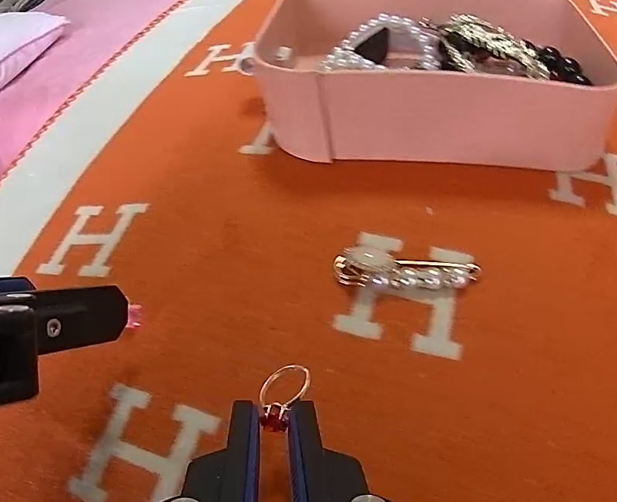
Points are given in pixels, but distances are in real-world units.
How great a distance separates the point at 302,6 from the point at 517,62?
0.441ft

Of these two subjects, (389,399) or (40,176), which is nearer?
(389,399)

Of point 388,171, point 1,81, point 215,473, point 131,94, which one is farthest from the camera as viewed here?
point 1,81

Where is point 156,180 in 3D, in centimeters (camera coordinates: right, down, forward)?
(-7.7, -3.7, 23.1)

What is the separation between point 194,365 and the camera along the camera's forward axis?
15.8 centimetres

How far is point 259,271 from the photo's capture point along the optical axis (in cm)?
18.1

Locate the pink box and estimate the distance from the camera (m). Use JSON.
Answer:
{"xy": [441, 119], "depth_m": 0.187}

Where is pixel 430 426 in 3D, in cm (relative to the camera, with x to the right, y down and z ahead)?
(3.8, 5.2, 13.3)

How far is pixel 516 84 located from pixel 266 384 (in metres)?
0.147

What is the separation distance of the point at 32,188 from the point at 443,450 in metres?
0.261

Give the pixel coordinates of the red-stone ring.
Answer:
(283, 389)

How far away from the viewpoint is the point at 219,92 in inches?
10.95

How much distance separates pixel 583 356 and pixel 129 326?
16.8 centimetres

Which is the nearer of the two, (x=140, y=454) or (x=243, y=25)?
(x=140, y=454)

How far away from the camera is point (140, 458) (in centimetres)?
13.8

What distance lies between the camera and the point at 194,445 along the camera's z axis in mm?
139

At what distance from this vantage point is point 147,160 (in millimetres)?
243

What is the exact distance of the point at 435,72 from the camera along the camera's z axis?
0.172 meters

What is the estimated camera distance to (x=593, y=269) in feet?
0.521
